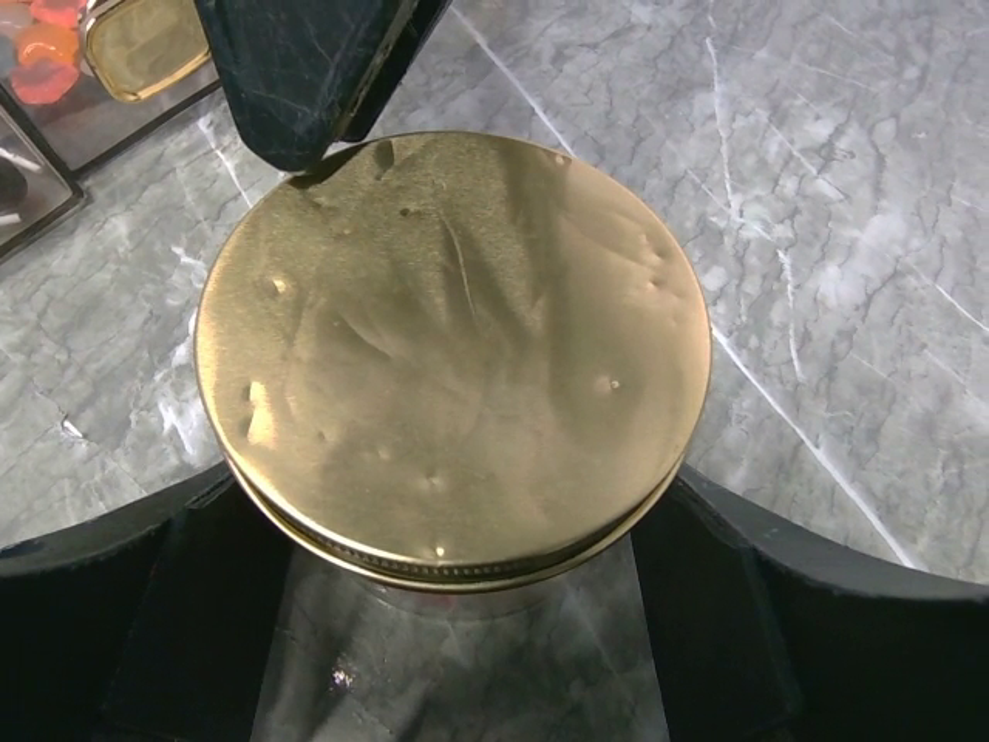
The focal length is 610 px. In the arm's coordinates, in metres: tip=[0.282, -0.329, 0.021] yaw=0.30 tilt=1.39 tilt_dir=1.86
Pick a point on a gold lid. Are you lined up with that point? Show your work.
Gold lid: pixel (455, 336)
Where the gripper would land if lowered straight down: (468, 446)
Offset right in the picture ≈ -0.003 m
Offset up in the picture ≈ -0.006 m, ignoring height (the point only appears above the landing spot because of the viewpoint)
Picture right, in the arm's axes = (cos(yaw), sin(yaw)) = (cos(0.30), sin(0.30)) = (0.955, 0.296)
Picture up, in the arm's axes = (-sin(yaw), cos(yaw)) = (-0.296, 0.955)
Move = offset right × picture right + offset up × picture up = -0.003 × (0.955, 0.296) + (-0.006) × (-0.296, 0.955) = (-0.001, -0.007) m
New position = tip + move = (0.282, -0.329) + (-0.001, -0.007) = (0.281, -0.336) m
Length of the move = √((-0.001)² + (-0.007)²) = 0.007 m
Lined up (within 0.02 m)? 0.007 < 0.02, so yes
